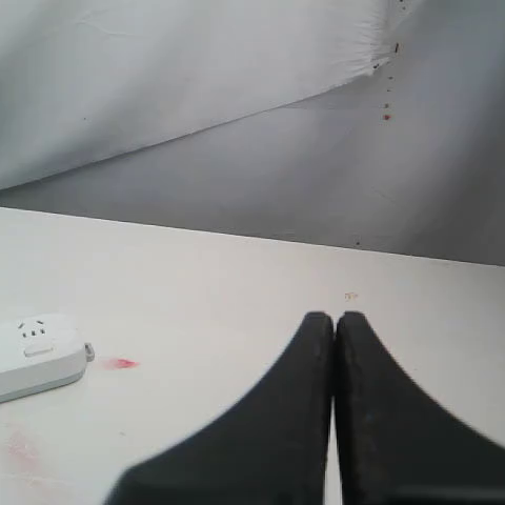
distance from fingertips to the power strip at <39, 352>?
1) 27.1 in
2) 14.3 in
2
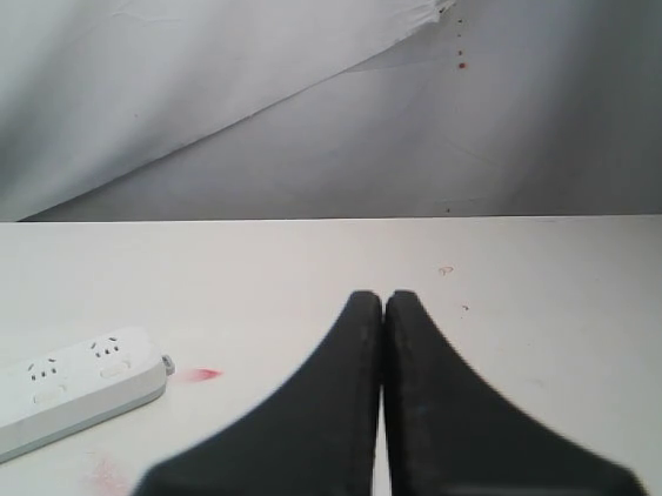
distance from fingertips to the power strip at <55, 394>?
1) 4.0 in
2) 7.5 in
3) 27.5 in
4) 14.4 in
4
